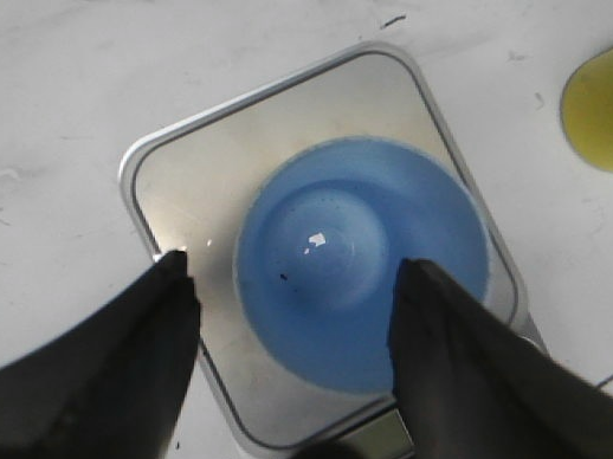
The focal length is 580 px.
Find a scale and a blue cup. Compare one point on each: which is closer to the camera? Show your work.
Scale: pixel (192, 178), depth ~ 24.2 cm
Blue cup: pixel (355, 206), depth ~ 21.1 cm
Depths: 21.1 < 24.2
Closer to the camera: blue cup
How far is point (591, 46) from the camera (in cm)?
31.5
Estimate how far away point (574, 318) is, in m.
0.295
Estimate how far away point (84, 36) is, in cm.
28.1
